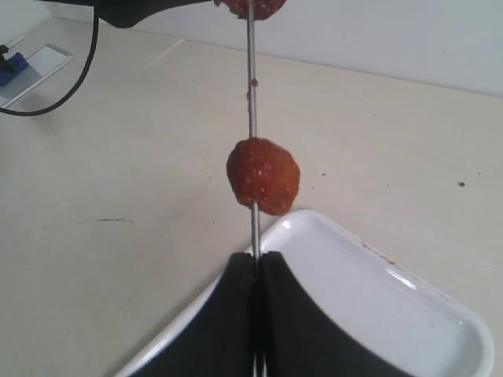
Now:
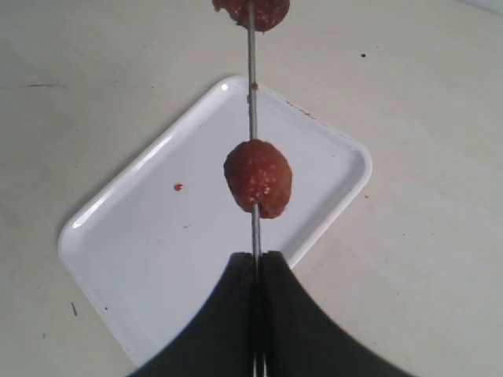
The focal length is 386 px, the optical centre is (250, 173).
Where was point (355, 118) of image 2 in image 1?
[460, 270]
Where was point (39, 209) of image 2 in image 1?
[79, 367]
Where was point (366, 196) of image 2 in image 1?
out of view
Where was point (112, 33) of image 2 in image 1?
[181, 166]
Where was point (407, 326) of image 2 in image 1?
out of view
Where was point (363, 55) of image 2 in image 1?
[461, 184]
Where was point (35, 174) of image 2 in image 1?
[84, 322]
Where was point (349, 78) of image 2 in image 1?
[445, 214]
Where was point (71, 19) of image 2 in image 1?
[148, 153]
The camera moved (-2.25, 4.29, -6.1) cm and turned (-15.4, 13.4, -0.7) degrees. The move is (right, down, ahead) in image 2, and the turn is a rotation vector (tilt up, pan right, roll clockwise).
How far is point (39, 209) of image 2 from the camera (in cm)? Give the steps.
In image 1: (79, 367)
Lens distortion: small
Without the rotation = (79, 367) rotated by (15.4, -13.4, 0.7) degrees = (-22, 264)
Shift in x = -22 - 39 = -61 px
Pixels from centre = -22 - 250 = -272 px
Depth = (focal length · move right - pixels from centre · move ahead) / shift = (386 · (-2.25) - (-272) · (-6.1)) / (-61) = (-868.5 - 1659.2) / (-61) = -2527.7 / (-61) = 41.4 cm
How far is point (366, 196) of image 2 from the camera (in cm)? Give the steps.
In image 1: out of view, so can't triangulate
Estimated depth ≈ 33.4 cm
